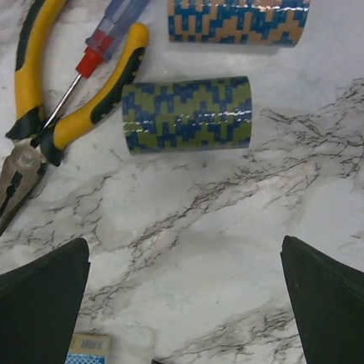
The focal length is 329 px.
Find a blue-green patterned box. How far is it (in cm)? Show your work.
Location: (187, 113)
Endpoints: (123, 119), (251, 111)
Apparent span = √((251 - 123)² + (119 - 111)²) = 128 px
Physical span ≈ 6.5 cm
Depth = focal length · physical span / apparent span = 329 · 6.5 / 128 = 16.7 cm
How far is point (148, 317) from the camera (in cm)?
25.0
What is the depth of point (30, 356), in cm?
9.7
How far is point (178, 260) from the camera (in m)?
0.235
